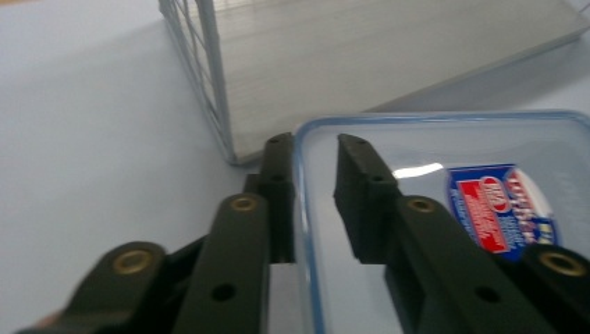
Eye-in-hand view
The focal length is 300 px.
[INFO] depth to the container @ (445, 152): 0.159 m
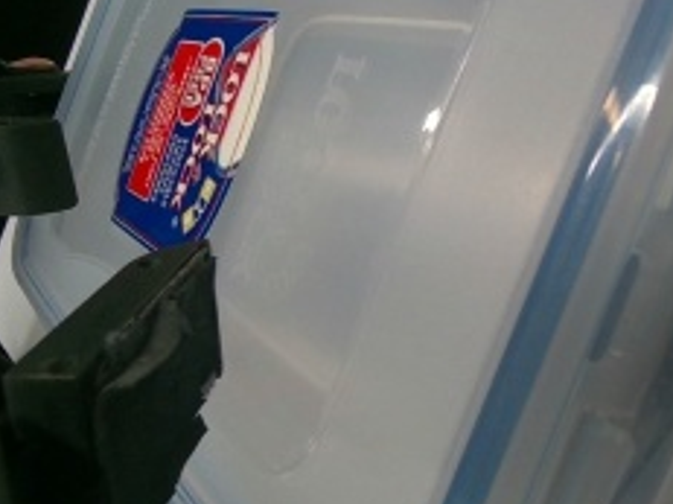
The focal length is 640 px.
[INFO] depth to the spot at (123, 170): 0.159 m
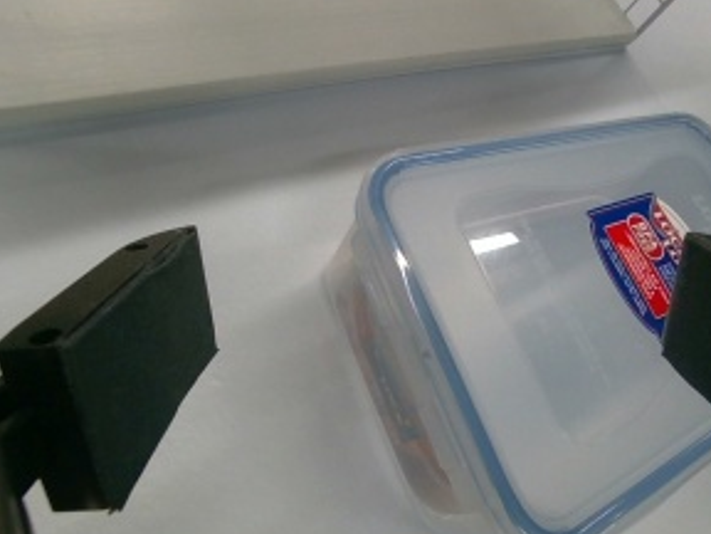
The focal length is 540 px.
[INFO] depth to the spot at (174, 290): 0.090 m
